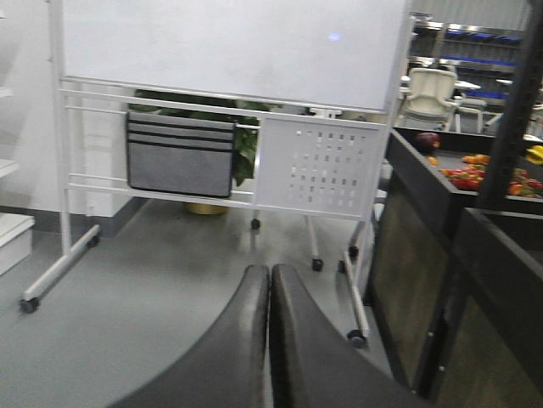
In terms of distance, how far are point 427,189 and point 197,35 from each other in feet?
2.979

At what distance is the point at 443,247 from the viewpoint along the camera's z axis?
1073mm

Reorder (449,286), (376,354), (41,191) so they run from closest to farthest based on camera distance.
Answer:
(449,286), (376,354), (41,191)

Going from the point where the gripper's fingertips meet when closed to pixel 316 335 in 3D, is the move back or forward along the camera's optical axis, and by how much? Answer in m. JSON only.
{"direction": "back", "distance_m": 0.040}

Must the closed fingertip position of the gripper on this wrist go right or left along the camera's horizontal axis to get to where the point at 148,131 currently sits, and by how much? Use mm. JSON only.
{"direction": "left", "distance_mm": 454}

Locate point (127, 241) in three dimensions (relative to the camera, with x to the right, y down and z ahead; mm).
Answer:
(-712, 256, 2101)

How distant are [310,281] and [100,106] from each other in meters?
1.227

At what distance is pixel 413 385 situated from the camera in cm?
114.2

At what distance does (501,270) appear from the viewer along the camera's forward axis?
0.718 meters

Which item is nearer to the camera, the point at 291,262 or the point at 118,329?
the point at 118,329

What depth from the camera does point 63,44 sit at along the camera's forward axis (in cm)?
148.3

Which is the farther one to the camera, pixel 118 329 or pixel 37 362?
pixel 118 329

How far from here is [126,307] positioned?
1.630m

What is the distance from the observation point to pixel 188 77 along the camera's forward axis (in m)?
1.496

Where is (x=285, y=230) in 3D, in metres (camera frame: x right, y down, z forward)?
(0.082, 0.230, 2.386)

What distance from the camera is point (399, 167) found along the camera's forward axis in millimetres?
1372

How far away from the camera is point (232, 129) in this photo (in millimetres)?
1539

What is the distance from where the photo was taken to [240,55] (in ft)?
4.784

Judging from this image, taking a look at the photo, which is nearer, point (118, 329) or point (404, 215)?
point (404, 215)

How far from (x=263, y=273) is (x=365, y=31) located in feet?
4.745

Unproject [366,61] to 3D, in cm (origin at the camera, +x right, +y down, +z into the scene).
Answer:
(32.5, -44.0, 144.6)

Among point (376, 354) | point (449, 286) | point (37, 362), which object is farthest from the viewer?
point (376, 354)

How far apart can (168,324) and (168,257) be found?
478mm

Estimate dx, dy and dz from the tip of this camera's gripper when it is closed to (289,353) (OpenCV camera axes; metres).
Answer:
(0.003, -0.001, -0.045)

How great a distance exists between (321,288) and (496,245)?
47.19 inches

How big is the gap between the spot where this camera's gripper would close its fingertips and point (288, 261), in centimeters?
197.9

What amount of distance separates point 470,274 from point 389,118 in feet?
2.607
